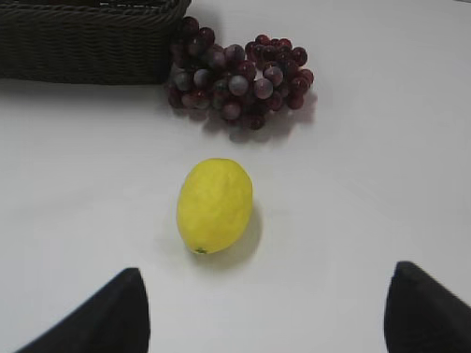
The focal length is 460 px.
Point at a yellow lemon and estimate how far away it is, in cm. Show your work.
Location: (214, 203)
Edges: (214, 159), (214, 252)
Span in pixels = 252 - 159 = 93 px
Physical span ≈ 7.2 cm
Distance = focal length × physical span / span in pixels = 460 × 7.2 / 93 = 35.6 cm
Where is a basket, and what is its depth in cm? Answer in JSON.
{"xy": [77, 43], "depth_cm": 42.0}
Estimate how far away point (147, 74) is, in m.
0.463
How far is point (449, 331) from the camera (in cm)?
8.8
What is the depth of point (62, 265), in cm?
36.3
